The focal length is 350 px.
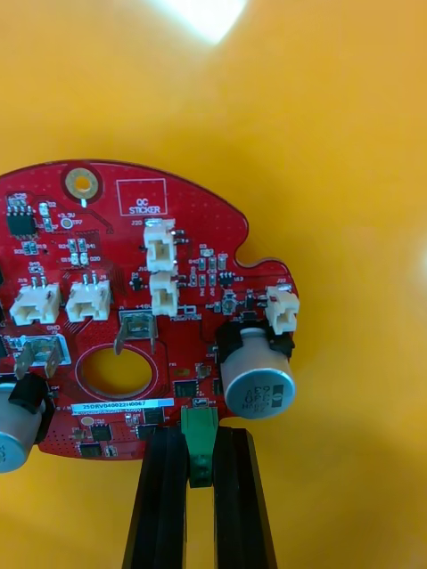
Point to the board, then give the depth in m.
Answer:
(133, 266), 0.075 m

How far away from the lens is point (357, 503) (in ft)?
0.414

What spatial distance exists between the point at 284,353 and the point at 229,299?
17mm

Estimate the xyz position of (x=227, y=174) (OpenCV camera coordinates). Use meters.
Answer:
(0.003, -0.025, 0.081)

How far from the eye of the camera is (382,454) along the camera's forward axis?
11.6cm

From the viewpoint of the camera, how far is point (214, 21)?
69 mm

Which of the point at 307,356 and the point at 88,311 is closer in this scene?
the point at 88,311

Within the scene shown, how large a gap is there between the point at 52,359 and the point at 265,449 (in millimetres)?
74

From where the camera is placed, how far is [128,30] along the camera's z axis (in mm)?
69

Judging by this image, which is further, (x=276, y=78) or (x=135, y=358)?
(x=135, y=358)

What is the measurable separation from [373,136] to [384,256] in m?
0.029

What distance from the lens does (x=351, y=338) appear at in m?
0.099

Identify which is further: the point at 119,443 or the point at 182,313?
the point at 119,443

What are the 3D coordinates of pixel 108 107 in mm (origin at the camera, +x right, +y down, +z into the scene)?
(-23, -39, 75)

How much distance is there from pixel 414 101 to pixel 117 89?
6.4 cm

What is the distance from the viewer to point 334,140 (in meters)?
0.078

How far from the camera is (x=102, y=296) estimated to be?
0.241 feet

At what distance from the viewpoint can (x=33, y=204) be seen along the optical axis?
6.7 centimetres
